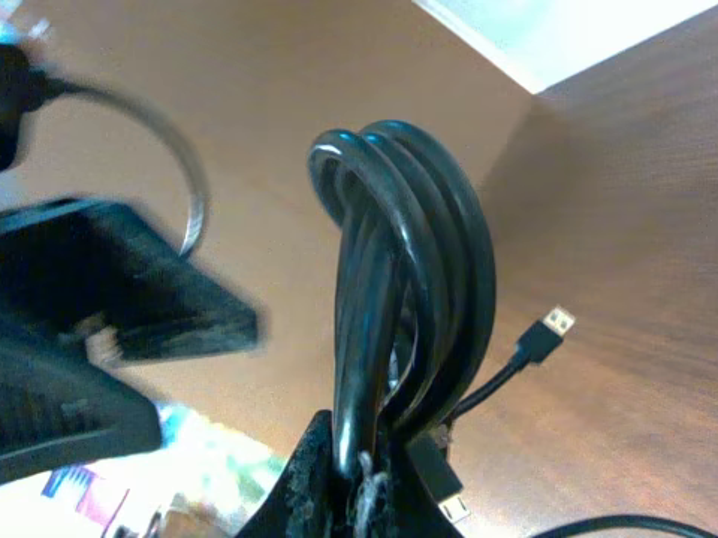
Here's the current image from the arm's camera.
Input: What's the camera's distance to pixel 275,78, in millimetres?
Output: 796 mm
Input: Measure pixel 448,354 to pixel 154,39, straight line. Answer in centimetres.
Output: 83.3 cm
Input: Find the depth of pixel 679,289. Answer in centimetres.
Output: 36.5 cm
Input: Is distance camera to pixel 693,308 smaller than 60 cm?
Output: yes
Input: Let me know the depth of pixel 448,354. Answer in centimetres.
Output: 8.7 cm
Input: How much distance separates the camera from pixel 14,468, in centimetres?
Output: 13.5 cm
